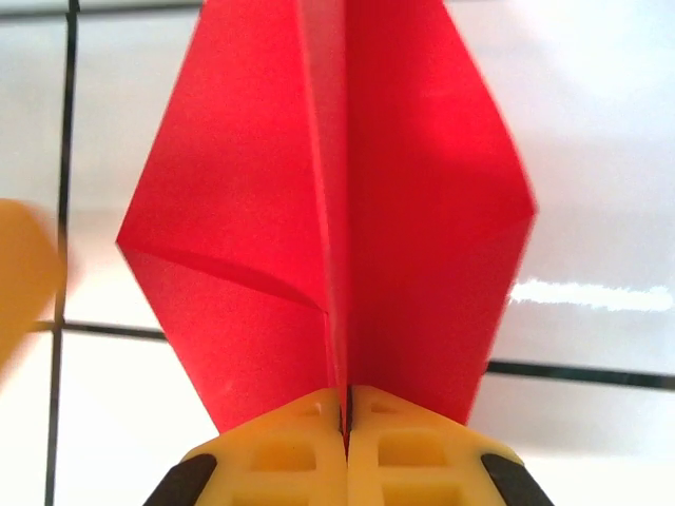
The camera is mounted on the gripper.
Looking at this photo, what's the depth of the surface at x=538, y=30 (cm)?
approximately 10.7 centimeters
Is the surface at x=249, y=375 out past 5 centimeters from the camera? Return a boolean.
true
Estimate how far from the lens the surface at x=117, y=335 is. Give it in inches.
approximately 5.1 inches
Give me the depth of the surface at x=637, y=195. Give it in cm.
approximately 10.3 centimeters
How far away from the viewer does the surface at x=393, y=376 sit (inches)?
approximately 4.4 inches
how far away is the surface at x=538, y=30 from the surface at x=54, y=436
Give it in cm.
approximately 18.7 centimeters
